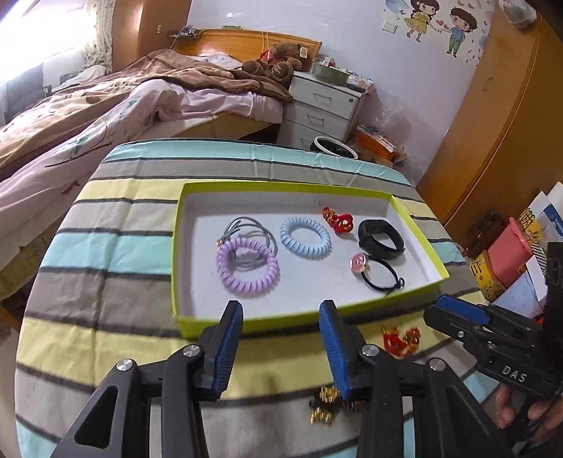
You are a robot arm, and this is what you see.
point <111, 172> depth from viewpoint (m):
0.260
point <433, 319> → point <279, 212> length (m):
0.197
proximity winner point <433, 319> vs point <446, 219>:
point <433, 319>
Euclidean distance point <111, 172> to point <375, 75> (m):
1.650
